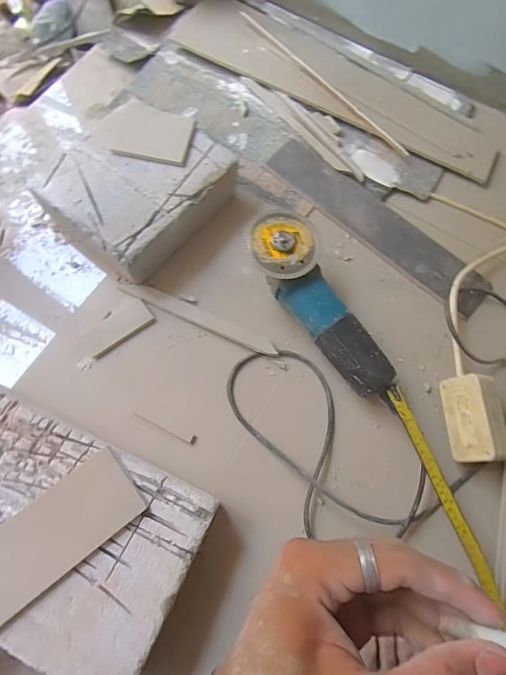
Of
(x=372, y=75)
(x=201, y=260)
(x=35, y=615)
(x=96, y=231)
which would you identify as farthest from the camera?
(x=372, y=75)

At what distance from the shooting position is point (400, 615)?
0.22 metres

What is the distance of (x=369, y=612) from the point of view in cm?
22.0

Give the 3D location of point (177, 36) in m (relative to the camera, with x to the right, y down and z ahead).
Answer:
(-0.134, -0.536, 0.718)

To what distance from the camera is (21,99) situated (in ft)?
2.26

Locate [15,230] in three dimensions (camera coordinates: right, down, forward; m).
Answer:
(-0.361, -0.163, 0.613)

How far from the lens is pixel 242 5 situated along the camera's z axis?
2.390 feet

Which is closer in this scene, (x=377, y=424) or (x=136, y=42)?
(x=377, y=424)

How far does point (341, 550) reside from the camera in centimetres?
19.6

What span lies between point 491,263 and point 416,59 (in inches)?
15.33

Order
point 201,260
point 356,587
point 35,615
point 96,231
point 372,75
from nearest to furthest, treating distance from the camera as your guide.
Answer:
point 356,587 < point 35,615 < point 96,231 < point 201,260 < point 372,75

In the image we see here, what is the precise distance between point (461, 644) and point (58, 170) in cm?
64.3

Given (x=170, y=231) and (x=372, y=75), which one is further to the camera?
(x=372, y=75)

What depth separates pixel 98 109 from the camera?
67.5 centimetres

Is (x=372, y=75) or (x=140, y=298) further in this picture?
(x=372, y=75)

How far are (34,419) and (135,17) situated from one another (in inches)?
27.84

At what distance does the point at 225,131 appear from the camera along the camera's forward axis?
67.6 centimetres

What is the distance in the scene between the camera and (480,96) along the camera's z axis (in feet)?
2.28

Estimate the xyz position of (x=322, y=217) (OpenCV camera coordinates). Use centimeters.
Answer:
(10.8, -18.8, 63.1)

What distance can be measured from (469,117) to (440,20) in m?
0.15

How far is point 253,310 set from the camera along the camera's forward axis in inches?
23.14

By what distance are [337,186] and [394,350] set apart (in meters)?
0.28

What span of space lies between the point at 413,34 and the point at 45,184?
644mm
